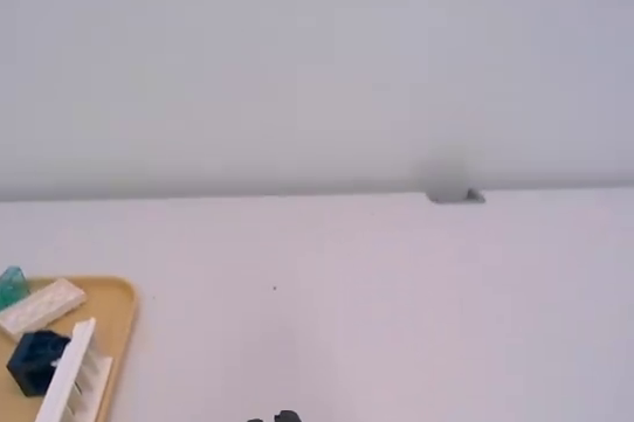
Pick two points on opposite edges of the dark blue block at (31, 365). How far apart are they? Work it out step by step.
Physical size ≈ 4.2 cm
Endpoints: (21, 390), (48, 330)
Size in the image = √((48 - 21)² + (390 - 330)²) = 66 px
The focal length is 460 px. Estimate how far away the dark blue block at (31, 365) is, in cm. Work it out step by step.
Distance = focal length · physical size / size in the image = 460 · 4.2 / 66 = 29.3 cm
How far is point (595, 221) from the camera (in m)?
0.501
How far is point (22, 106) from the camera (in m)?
0.500
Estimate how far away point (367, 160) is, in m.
0.559
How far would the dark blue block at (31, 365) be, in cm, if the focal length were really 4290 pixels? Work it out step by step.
Distance = focal length · physical size / size in the image = 4290 · 4.2 / 66 = 273.0 cm
